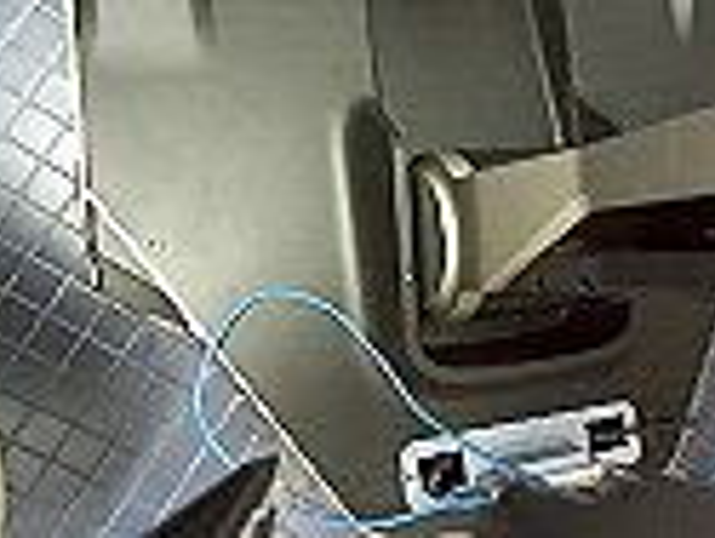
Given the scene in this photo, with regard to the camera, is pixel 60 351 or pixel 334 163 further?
pixel 60 351

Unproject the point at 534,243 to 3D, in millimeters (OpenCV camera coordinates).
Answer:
(95, -14, 278)

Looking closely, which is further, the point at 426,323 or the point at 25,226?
the point at 25,226

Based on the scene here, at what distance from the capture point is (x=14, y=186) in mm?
571

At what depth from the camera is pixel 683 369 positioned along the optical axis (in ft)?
1.557

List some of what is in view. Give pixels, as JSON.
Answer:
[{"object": "loose blue cable", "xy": [197, 397]}]

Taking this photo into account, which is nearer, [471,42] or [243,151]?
[243,151]

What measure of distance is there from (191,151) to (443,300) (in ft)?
0.687

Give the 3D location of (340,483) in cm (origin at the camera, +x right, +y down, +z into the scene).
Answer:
(-1.3, 16.3, 38.5)

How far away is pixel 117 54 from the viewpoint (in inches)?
14.49

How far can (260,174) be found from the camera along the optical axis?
38.4 centimetres

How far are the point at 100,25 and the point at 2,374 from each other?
45.5cm

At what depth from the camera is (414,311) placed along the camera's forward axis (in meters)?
0.376

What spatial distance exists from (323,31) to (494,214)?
0.712 ft

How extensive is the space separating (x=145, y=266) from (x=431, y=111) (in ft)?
0.893

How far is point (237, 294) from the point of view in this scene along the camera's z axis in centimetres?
37.0

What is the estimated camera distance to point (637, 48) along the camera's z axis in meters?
0.490

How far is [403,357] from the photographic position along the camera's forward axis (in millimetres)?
392
